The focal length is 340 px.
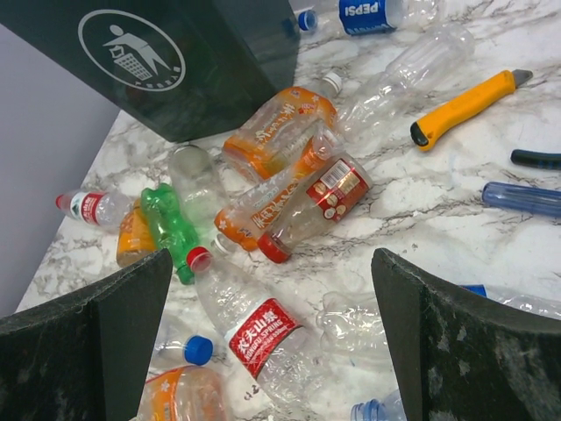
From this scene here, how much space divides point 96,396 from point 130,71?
47.8 cm

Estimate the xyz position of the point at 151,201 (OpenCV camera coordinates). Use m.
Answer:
(-0.196, -0.017, 0.509)

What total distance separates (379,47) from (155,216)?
1.360 ft

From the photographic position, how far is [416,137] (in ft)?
1.268

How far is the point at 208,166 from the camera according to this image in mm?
511

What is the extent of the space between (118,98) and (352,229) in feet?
1.352

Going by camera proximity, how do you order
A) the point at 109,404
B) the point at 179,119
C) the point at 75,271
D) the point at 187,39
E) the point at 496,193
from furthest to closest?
1. the point at 75,271
2. the point at 179,119
3. the point at 187,39
4. the point at 496,193
5. the point at 109,404

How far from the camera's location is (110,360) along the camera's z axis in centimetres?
9.9

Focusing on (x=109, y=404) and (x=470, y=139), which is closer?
(x=109, y=404)

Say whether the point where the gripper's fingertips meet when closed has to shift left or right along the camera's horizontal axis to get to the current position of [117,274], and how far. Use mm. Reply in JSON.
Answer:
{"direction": "left", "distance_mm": 50}

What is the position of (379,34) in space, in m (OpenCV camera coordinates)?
(0.147, -0.274, 0.523)

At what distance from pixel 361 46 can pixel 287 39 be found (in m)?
0.119

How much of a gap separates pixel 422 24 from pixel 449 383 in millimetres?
539

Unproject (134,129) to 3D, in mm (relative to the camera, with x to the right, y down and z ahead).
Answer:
(-334, -188, 767)

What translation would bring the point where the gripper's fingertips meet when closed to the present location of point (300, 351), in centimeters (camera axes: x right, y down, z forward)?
(2.2, 11.1, 17.5)

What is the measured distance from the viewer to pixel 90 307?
0.090m

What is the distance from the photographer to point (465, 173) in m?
0.364

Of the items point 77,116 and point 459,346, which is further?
point 77,116

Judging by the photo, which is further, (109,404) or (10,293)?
(10,293)

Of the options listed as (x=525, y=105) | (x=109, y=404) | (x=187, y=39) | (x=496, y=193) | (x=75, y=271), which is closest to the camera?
(x=109, y=404)

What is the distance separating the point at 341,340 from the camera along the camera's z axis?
337 mm

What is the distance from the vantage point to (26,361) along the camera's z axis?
68 millimetres

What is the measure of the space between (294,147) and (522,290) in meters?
0.280

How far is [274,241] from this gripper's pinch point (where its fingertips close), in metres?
0.250

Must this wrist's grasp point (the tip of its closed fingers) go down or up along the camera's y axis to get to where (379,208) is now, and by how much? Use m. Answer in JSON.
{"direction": "up", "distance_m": 0.025}

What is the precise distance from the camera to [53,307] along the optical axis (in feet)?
0.288

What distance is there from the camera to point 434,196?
370mm
